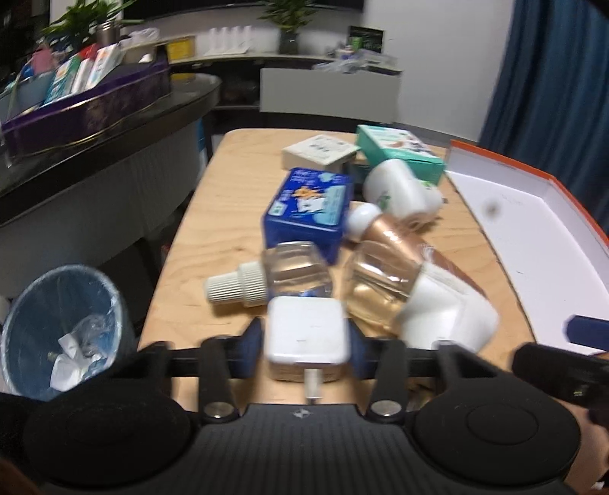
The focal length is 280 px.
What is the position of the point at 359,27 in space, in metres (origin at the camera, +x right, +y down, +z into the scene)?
(0.298, -1.247, 1.114)

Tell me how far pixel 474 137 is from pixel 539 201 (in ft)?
5.472

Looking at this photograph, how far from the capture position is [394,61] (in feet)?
4.272

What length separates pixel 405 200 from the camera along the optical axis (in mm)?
217

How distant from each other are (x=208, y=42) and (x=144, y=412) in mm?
1782

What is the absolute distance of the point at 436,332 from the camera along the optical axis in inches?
4.89

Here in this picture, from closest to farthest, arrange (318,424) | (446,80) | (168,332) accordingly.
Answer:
(318,424), (168,332), (446,80)

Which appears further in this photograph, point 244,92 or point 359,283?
point 244,92

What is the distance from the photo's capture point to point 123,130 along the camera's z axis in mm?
259

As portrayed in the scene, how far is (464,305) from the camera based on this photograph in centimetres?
12.6

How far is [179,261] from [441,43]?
185.2 centimetres

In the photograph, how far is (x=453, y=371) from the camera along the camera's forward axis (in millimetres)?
74

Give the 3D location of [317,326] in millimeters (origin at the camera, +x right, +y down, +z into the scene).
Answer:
(6, 31, 135)

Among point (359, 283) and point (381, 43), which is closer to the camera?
point (359, 283)

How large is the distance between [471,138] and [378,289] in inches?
80.08

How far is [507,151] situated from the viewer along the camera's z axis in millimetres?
1255

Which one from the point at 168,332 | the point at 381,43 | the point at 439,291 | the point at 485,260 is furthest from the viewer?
the point at 381,43

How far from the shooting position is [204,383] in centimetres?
7.2

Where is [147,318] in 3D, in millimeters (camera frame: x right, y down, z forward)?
(-102, 37, 163)

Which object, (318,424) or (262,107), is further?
(262,107)

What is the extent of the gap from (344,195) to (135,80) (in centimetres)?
32.9

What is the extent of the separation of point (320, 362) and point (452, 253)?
180 millimetres

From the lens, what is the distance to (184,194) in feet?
1.663
